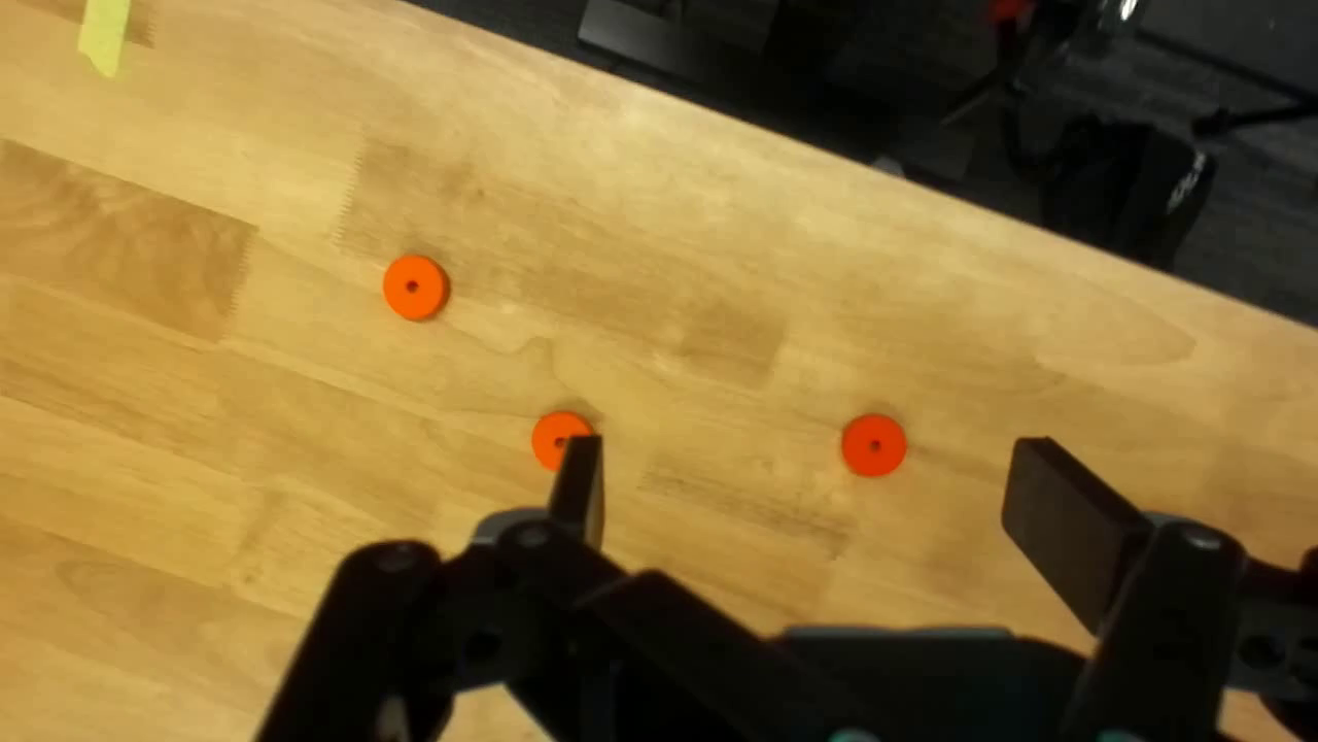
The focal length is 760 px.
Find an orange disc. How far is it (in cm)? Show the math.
Pixel: (414, 276)
Endpoints: (392, 264), (437, 309)
Apparent size = √((437 - 392)² + (309 - 264)²) = 64 px
Real size ≈ 3.7 cm
Distance = focal length × real size / apparent size = 760 × 3.7 / 64 = 43.9 cm
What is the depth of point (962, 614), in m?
0.468
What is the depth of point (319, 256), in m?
0.447
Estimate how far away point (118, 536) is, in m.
0.477
